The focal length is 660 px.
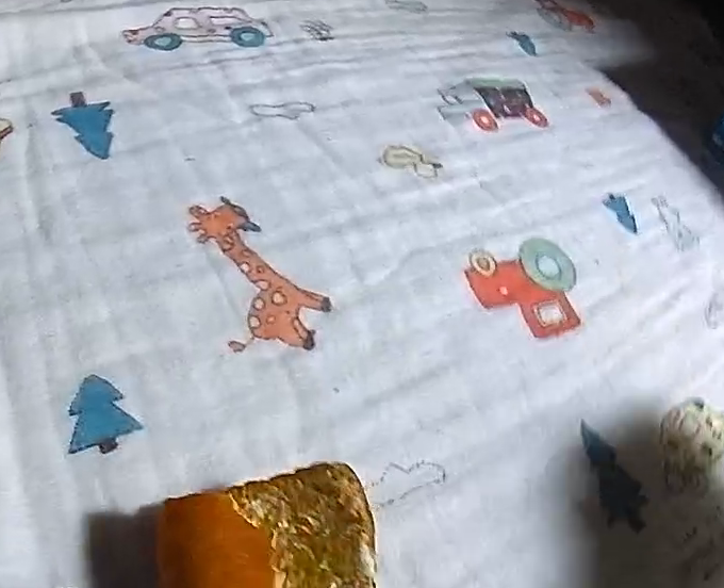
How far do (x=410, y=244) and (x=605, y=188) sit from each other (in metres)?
0.104

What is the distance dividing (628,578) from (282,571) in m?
0.099

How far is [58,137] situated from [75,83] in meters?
0.029

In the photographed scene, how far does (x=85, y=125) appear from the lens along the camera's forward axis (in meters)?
0.185

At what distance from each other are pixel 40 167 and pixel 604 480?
0.179 metres

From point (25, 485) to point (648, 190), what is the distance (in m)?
0.254

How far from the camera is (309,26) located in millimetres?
254

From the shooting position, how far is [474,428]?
6.35 inches

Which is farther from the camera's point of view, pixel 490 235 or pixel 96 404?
pixel 490 235

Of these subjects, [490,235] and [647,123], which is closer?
[490,235]

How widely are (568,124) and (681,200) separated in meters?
0.060

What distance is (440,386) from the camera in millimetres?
166

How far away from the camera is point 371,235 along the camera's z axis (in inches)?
7.47

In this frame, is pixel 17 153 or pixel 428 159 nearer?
pixel 17 153

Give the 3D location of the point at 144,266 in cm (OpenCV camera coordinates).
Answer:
(-5.4, -0.8, 16.0)

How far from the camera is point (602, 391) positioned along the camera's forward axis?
18.4 centimetres

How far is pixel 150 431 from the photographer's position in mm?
135

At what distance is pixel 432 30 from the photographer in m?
0.283

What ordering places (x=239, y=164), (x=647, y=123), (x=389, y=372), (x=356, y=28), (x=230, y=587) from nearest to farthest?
1. (x=230, y=587)
2. (x=389, y=372)
3. (x=239, y=164)
4. (x=356, y=28)
5. (x=647, y=123)

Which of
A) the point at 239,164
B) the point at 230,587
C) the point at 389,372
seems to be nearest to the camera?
the point at 230,587

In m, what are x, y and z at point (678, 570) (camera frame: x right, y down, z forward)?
(0.091, 0.071, 0.156)

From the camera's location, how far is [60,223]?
16.1 centimetres

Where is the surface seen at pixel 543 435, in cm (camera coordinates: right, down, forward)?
(4.9, 3.6, 16.7)
